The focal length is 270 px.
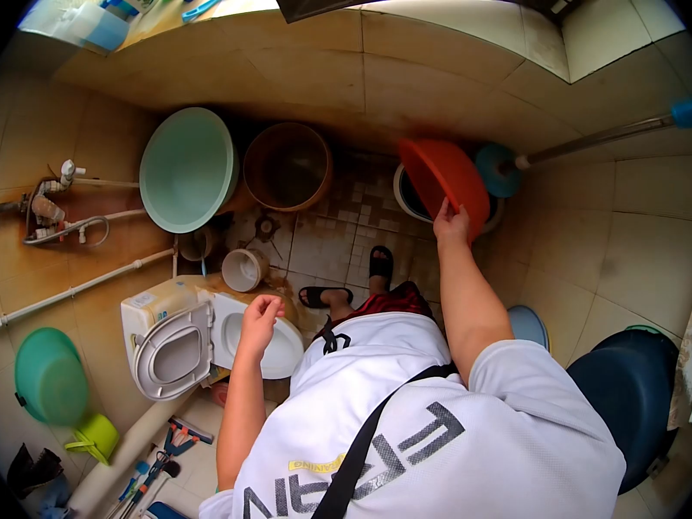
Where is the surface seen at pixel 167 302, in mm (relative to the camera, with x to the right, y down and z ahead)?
(-657, 155, 810)

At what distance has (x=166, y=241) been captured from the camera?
0.993 metres

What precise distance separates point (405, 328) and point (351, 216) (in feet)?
2.732

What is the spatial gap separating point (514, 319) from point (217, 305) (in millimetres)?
1095

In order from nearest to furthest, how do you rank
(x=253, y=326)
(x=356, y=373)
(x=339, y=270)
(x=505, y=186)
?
(x=356, y=373), (x=253, y=326), (x=505, y=186), (x=339, y=270)

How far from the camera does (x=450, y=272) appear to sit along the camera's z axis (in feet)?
1.452

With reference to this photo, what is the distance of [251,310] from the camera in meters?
0.467

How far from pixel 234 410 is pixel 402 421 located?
0.315 m

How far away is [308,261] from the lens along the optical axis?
131.0cm

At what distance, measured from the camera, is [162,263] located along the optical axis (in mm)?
1040

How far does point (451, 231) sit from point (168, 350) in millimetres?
944

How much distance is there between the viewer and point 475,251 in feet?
3.813

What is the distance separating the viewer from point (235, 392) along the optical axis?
384mm

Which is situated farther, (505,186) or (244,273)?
(244,273)

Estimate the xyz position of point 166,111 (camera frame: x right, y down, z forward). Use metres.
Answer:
(-0.637, -0.526, 0.675)

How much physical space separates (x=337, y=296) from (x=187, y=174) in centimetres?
81.8

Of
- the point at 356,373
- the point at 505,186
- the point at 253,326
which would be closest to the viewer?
the point at 356,373

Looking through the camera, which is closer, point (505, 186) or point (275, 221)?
point (505, 186)

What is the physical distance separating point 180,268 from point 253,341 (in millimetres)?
999

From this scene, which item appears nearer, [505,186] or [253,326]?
[253,326]

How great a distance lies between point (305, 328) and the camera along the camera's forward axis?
1.379 metres

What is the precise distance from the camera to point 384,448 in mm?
173

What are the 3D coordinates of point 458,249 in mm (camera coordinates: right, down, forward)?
(212, -20, 474)
